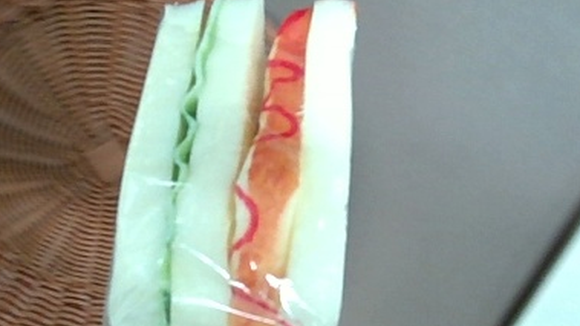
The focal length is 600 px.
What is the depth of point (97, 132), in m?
0.41
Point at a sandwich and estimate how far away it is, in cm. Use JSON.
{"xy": [224, 300], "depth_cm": 11.1}
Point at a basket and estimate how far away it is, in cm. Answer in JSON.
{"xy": [6, 78], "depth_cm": 40.4}
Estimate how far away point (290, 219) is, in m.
0.12
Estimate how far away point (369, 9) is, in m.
0.40
